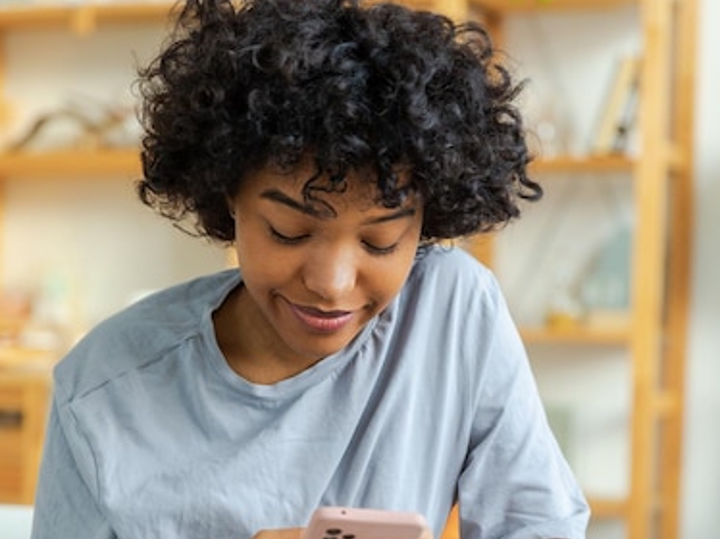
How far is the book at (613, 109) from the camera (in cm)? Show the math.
Edge pixels: (635, 54), (607, 153)
True size: about 22.4 cm
Size in pixels = sqrt((635 - 607)^2 + (153 - 54)^2) = 103 px
Focal length: about 1810 px
Depth = focal length * true size / size in pixels = 1810 * 22.4 / 103 = 393.6 cm
